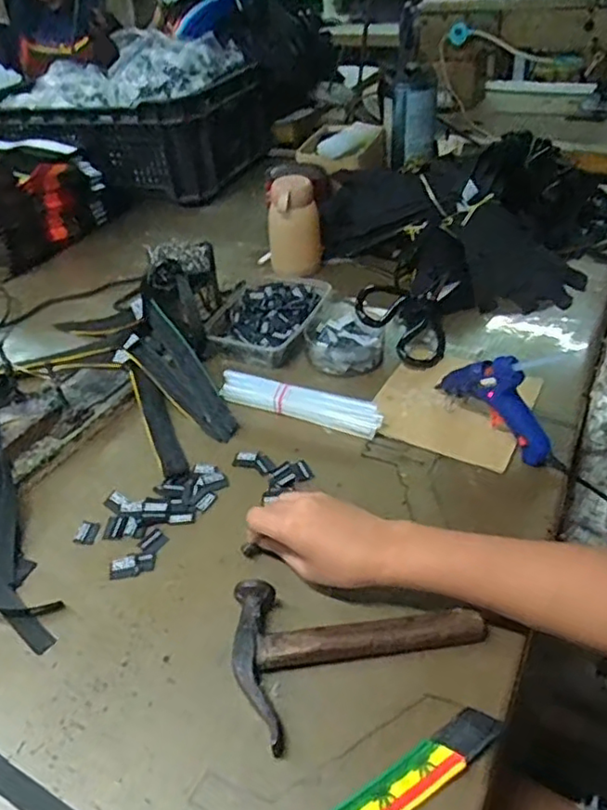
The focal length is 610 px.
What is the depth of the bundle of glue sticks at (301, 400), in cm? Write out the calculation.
Edge pixels: (223, 384), (382, 424)
Physical span ≈ 17.9 cm
Span in the image = √((382 − 223)² + (424 − 384)²) = 164 px
Distance = focal length × physical span / span in the image = 610 × 17.9 / 164 = 66.6 cm
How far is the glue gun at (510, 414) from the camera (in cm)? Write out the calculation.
Edge pixels: (450, 372), (564, 470)
Physical span ≈ 14.8 cm
Span in the image = √((564 − 450)² + (470 − 372)²) = 150 px
Distance = focal length × physical span / span in the image = 610 × 14.8 / 150 = 60.2 cm
